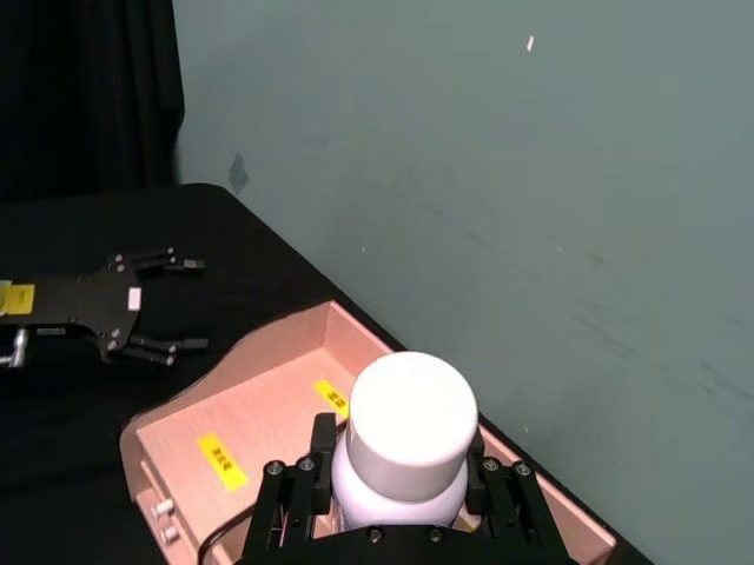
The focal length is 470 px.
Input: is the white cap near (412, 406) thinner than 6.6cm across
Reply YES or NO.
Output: YES
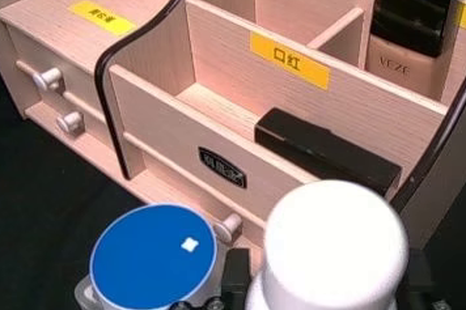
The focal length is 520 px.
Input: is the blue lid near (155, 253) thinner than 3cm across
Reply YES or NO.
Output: NO
